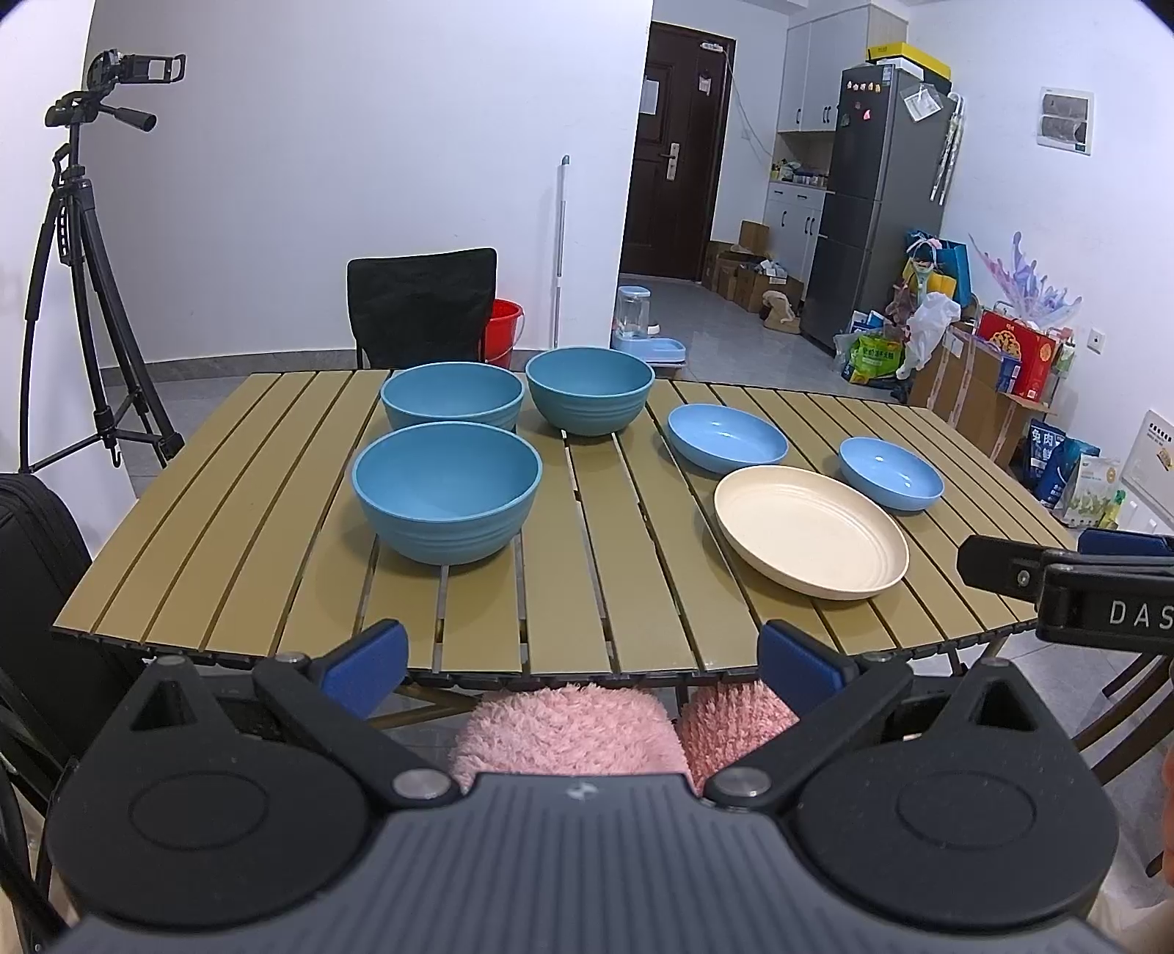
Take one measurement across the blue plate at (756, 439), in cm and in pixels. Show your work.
Physical size ≈ 13.5 cm
Opposite edges: (667, 423), (782, 458)
Size in the image = √((782 - 667)² + (458 - 423)²) = 120 px
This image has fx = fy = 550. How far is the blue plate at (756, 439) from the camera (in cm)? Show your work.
Distance = focal length × physical size / size in the image = 550 × 13.5 / 120 = 61.9 cm
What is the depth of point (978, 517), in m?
0.55
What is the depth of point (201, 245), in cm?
155.7
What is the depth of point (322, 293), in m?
1.77
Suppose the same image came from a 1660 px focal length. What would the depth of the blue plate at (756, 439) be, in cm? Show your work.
Distance = focal length × physical size / size in the image = 1660 × 13.5 / 120 = 186.8 cm
